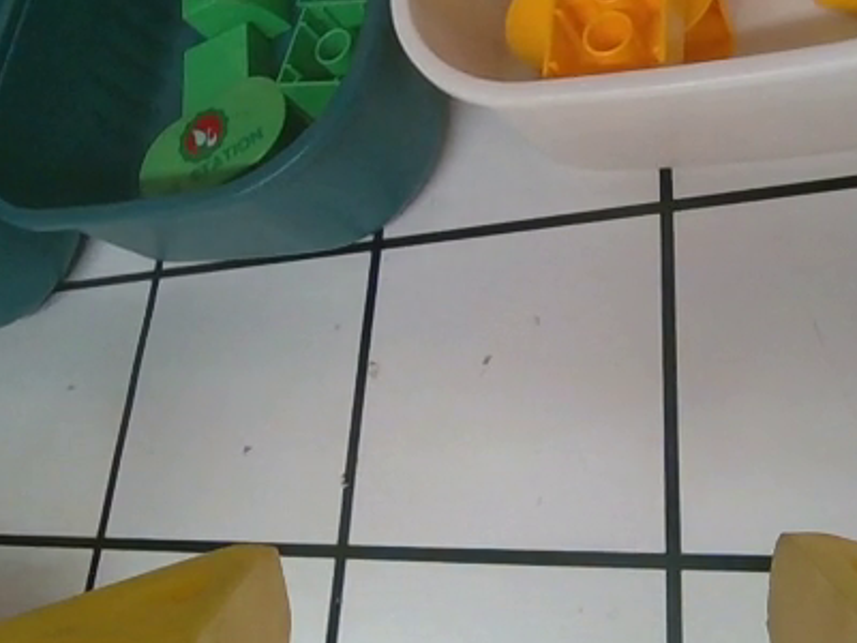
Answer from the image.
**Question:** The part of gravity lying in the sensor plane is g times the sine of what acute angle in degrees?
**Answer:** around 34 deg

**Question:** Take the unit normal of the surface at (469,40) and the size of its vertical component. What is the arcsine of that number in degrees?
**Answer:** around 17 deg

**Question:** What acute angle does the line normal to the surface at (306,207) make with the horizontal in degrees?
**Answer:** around 11 deg

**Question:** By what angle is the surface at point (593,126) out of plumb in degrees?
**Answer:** around 12 deg

